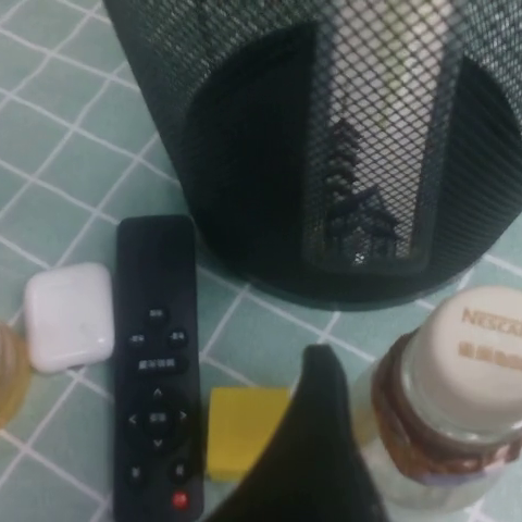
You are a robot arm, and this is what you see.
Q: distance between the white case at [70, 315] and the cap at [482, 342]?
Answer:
Best guess: 9.0 in.
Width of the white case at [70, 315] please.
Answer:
I'd estimate 1.7 in.
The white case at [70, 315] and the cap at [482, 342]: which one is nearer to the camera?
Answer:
It looks like the cap is nearer.
